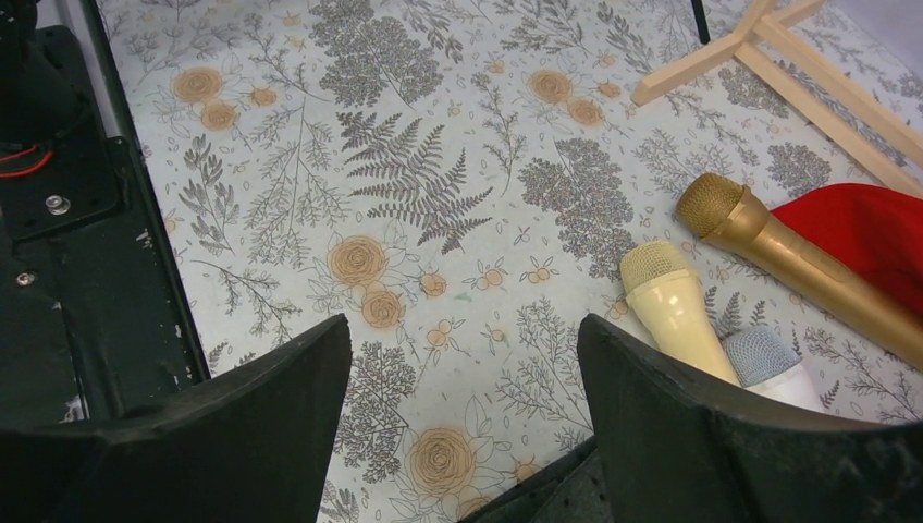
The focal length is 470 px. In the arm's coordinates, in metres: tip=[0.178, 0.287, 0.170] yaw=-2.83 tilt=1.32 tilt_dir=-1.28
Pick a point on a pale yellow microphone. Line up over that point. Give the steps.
Pale yellow microphone: at (673, 308)
Going straight down, the gripper lands at: (446, 409)
Offset right in the picture ~ 0.141 m
Offset up in the picture ~ 0.056 m
Picture right, in the arm's axes = (cos(yaw), sin(yaw)) = (cos(-2.83), sin(-2.83)) = (-0.952, -0.307)
Picture up, in the arm's axes = (-sin(yaw), cos(yaw)) = (0.307, -0.952)
Move = offset right * picture right + offset up * picture up = 0.141 * (-0.952, -0.307) + 0.056 * (0.307, -0.952) = (-0.117, -0.097) m
Target = tip + move = (0.178, 0.287) + (-0.117, -0.097) = (0.061, 0.190) m
Distance to move = sqrt((-0.117)**2 + (-0.097)**2) = 0.152 m
Lined up already (within 0.02 m)? 0.152 >= 0.02, so no
